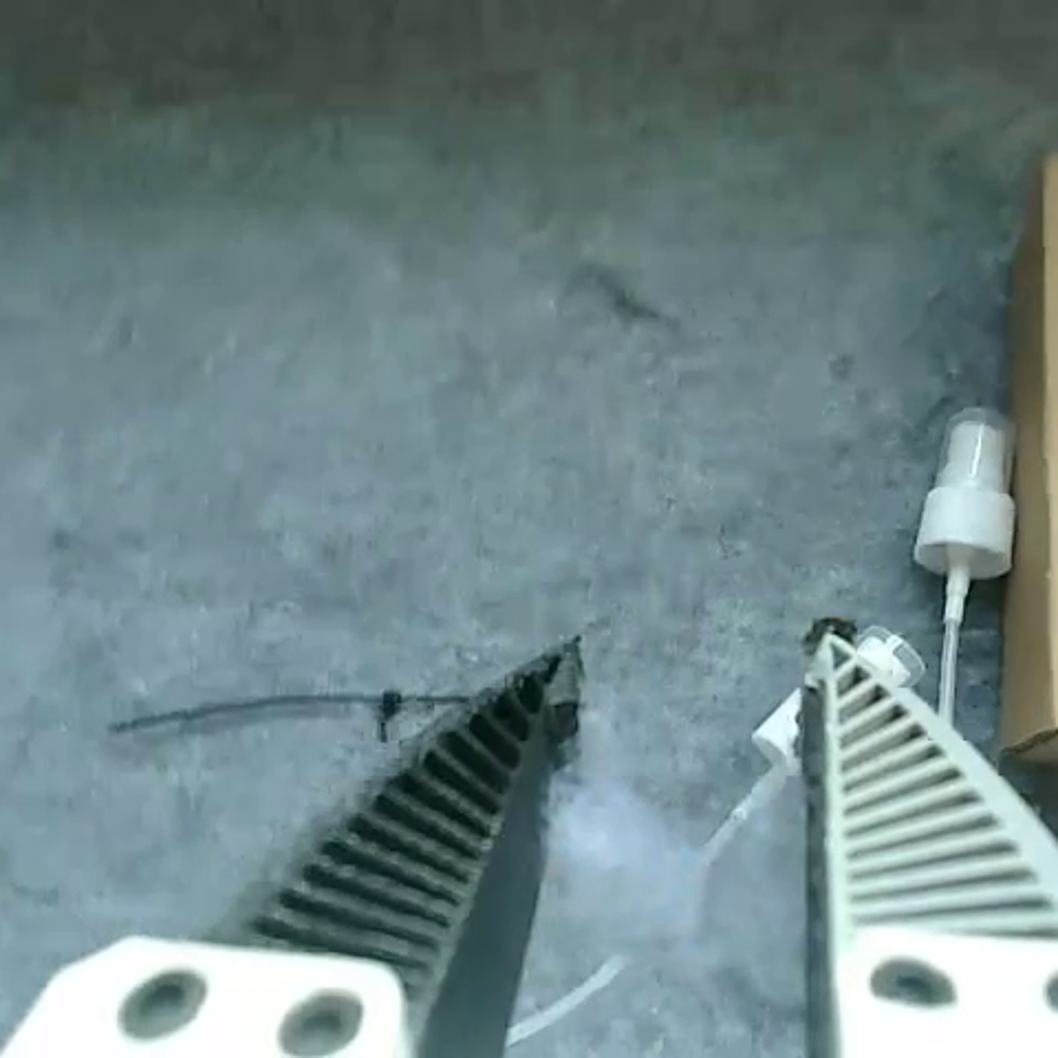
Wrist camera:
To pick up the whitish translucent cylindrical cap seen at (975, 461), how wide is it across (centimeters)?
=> 1.6 centimeters
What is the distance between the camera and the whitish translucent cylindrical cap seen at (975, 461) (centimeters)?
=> 25.0 centimeters
